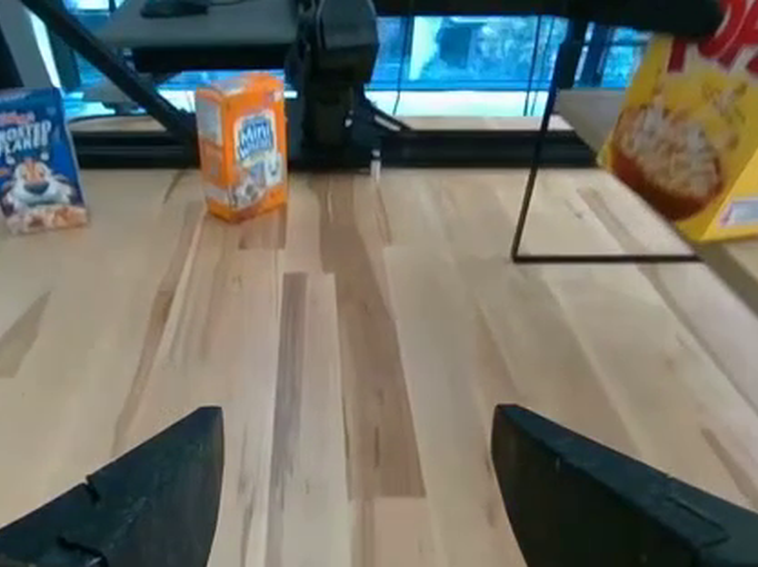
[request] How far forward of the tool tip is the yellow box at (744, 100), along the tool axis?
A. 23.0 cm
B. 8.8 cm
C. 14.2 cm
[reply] C.
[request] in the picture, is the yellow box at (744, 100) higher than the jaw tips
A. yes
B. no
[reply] A.
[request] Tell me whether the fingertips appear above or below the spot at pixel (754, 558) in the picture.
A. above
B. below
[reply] A.
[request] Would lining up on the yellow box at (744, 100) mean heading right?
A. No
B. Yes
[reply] B.
